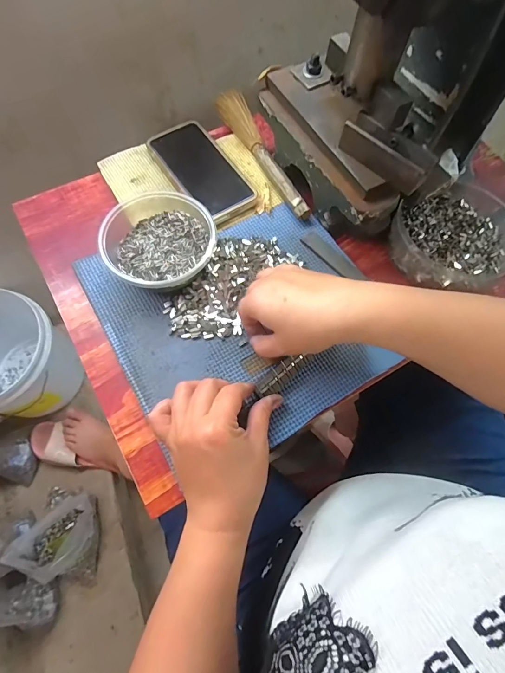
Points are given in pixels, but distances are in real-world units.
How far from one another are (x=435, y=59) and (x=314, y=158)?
6.02 inches

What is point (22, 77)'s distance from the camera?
522mm

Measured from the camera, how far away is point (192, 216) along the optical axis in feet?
1.273

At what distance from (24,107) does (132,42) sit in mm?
190

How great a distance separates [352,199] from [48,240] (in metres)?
0.344

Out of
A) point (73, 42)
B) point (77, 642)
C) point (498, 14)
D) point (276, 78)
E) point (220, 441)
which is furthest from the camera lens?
point (77, 642)

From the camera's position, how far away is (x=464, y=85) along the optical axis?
14.26 inches

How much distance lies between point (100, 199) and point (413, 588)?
1.592ft

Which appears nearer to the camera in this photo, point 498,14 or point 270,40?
point 498,14

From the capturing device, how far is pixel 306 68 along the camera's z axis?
0.410m

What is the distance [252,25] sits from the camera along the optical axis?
0.538m

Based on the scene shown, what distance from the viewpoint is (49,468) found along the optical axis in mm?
923

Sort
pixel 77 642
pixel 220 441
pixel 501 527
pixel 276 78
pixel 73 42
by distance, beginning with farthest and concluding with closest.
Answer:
pixel 77 642, pixel 73 42, pixel 276 78, pixel 220 441, pixel 501 527

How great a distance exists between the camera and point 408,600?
0.193 m

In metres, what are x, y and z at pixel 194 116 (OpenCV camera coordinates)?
(-0.098, -0.373, 0.607)

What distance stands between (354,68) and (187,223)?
0.213m

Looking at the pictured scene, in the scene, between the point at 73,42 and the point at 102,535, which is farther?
the point at 102,535

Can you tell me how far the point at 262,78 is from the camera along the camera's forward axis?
1.374 ft

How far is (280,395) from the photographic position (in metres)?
0.340

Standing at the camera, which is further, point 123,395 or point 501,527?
point 123,395

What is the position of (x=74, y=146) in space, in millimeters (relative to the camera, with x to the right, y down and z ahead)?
(-302, -321, 607)

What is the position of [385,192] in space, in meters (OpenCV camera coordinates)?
(0.134, -0.145, 0.362)

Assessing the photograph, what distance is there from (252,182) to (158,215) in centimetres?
12.9
